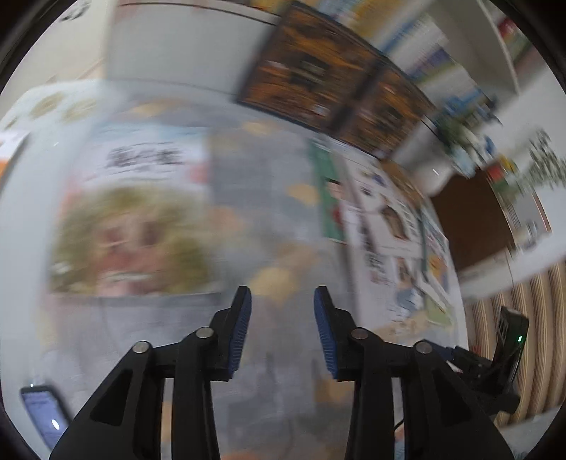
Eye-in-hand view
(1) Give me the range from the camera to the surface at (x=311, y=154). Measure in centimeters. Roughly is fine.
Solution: 37 cm
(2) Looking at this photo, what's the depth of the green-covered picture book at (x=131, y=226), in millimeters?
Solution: 169 mm
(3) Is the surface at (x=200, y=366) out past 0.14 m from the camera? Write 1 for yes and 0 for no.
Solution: 0
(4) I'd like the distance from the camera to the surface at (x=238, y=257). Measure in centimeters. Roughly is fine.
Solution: 22 cm
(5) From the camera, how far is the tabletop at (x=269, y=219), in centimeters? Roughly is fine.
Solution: 26 cm
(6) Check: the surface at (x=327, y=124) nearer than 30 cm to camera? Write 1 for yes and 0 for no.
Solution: 0
